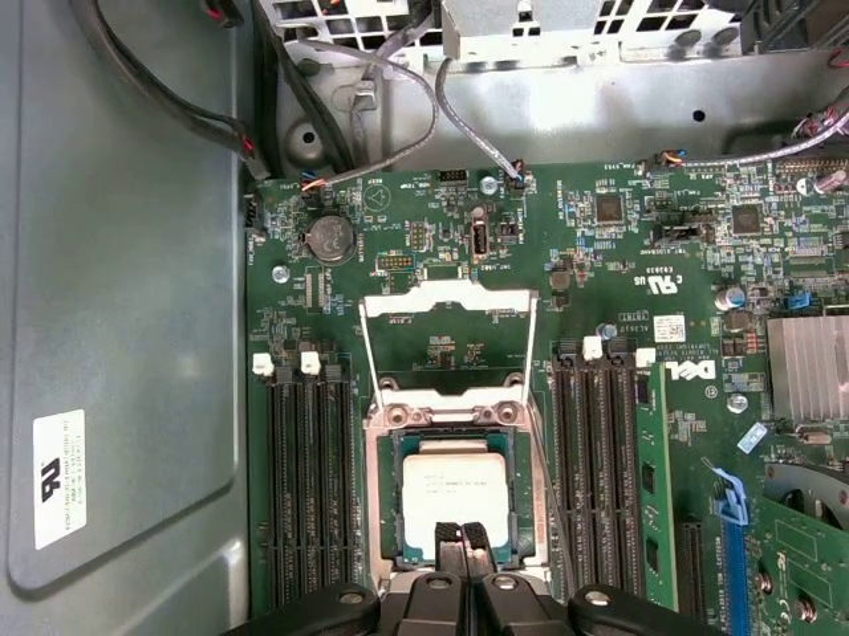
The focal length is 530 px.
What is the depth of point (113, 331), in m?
0.148
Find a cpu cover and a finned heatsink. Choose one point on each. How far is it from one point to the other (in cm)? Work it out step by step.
Cpu cover: pixel (447, 293), depth: about 17.8 cm
Finned heatsink: pixel (808, 363), depth: about 20.9 cm
Gap across the image: about 14.9 cm
Depth gap = 20.9 - 17.8 = 3.1 cm
Straight-line distance = sqrt(gap across the image^2 + depth gap^2) = sqrt(14.9^2 + 3.1^2) = 15.2 cm
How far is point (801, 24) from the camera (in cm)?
17.5
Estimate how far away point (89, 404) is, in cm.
13.6
